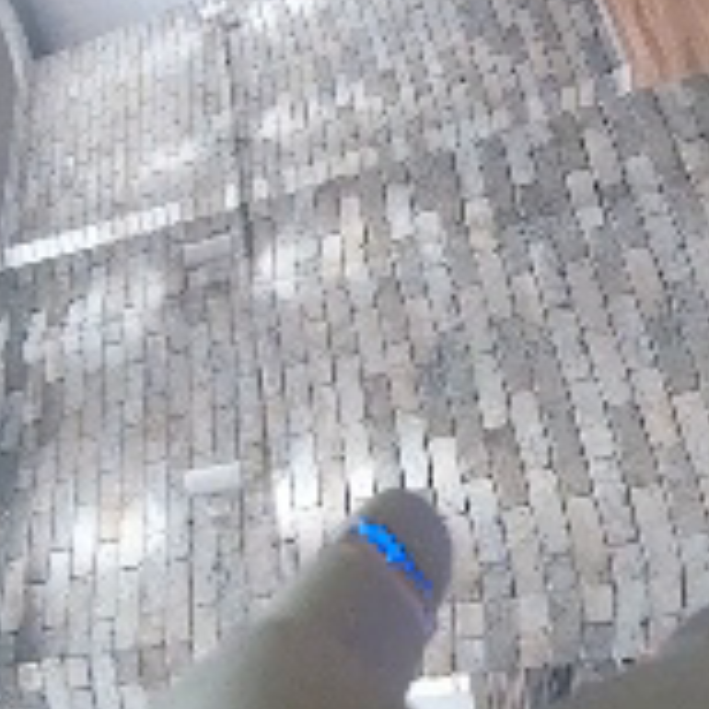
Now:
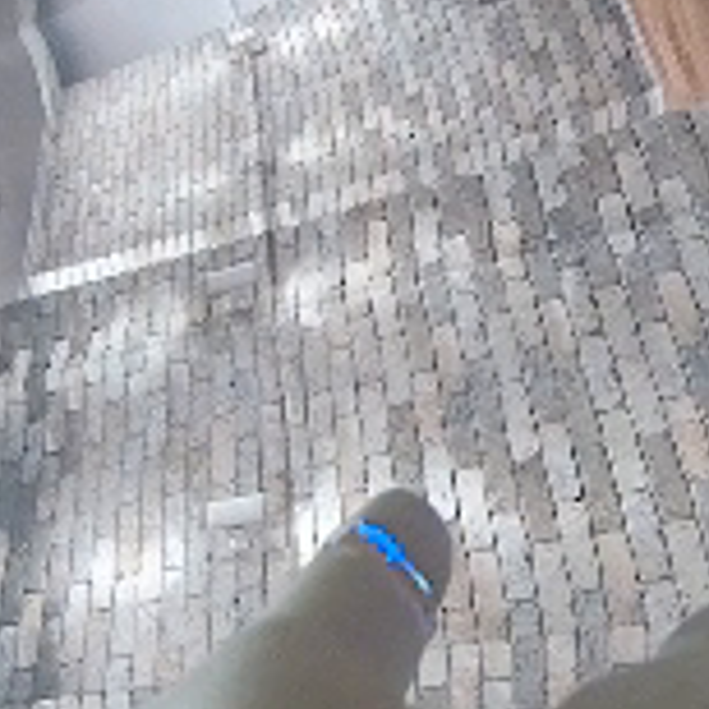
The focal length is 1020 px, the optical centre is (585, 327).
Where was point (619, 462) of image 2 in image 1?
[587, 430]
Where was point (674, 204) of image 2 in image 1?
[640, 181]
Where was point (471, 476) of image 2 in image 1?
[444, 444]
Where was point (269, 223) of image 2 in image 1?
[244, 196]
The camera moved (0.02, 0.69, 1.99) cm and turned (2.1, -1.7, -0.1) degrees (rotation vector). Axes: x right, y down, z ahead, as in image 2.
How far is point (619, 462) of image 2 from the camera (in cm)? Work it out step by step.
Match in image 1: (587, 430)
Lens distortion: small, but non-square pixels can throw off triangulation
Estimated depth: about 53.2 cm
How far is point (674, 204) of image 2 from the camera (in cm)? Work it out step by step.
Match in image 1: (640, 181)
Lens distortion: small, but non-square pixels can throw off triangulation
Estimated depth: about 53.2 cm
